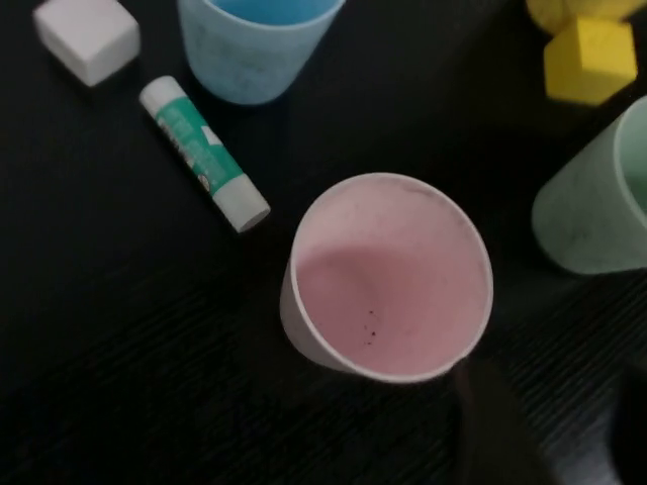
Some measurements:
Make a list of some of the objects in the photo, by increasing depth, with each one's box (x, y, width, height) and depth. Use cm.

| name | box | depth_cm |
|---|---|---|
| blue cup | [178, 0, 167, 105] | 27.4 |
| green cup | [532, 97, 115, 178] | 29.5 |
| white cube | [33, 0, 108, 86] | 30.2 |
| glue stick | [140, 76, 130, 156] | 30.9 |
| yellow cube | [544, 17, 94, 88] | 36.1 |

